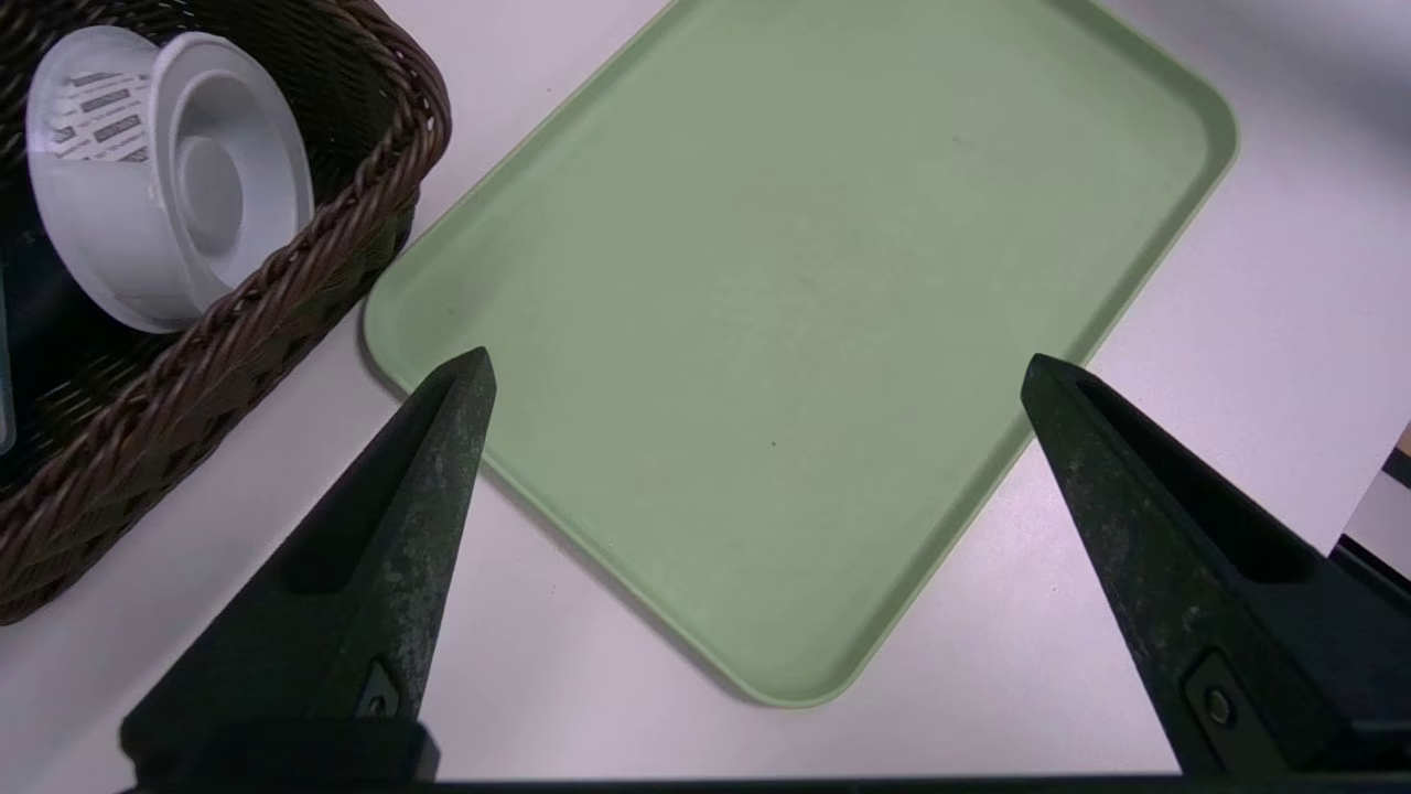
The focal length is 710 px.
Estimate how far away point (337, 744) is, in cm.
5.9
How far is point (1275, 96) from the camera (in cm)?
37.8
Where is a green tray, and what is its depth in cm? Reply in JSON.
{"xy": [794, 276], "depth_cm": 34.0}
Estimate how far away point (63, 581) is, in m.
0.28
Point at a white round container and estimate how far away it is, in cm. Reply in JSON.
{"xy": [165, 189], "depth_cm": 22.2}
